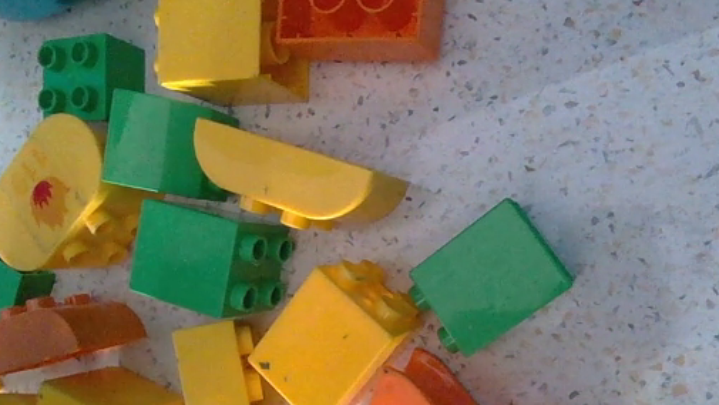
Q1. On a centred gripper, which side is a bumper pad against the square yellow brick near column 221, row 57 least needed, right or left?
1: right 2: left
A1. 1

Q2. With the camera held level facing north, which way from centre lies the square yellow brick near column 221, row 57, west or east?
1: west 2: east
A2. 1

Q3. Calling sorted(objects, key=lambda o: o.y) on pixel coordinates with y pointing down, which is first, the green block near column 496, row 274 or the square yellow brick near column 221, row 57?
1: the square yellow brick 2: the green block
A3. 1

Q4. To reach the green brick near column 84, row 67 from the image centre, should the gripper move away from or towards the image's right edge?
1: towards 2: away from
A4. 2

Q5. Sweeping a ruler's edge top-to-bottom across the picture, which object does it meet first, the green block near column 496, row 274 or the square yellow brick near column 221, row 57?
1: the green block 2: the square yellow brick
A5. 2

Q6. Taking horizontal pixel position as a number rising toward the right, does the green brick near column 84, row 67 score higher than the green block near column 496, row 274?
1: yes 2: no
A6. 2

